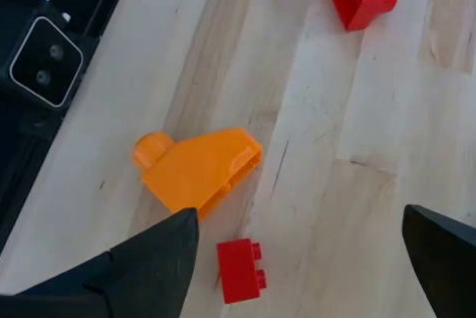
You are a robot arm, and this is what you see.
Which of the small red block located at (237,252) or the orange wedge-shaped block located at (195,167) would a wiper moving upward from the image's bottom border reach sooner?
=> The small red block.
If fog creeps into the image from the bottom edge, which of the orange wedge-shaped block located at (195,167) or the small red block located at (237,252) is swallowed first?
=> The small red block.
